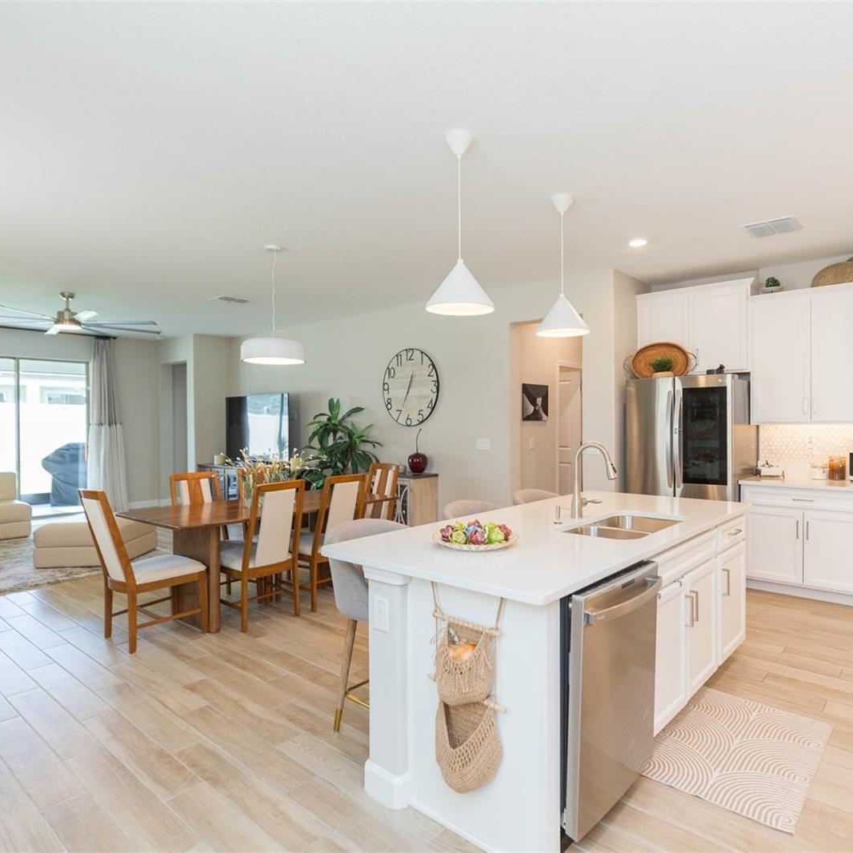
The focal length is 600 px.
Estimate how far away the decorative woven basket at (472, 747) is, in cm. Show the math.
Endpoints: (468, 703), (468, 793)
Real size: about 28.6 cm
Apparent size = 793 - 703 = 90 px
Distance from the camera = focal length * real size / apparent size = 600 * 28.6 / 90 = 190.7 cm
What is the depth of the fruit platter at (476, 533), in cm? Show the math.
Endpoints: (434, 535), (517, 535)
Real size: about 31.4 cm
Apparent size = 517 - 434 = 83 px
Distance from the camera = focal length * real size / apparent size = 600 * 31.4 / 83 = 227.0 cm
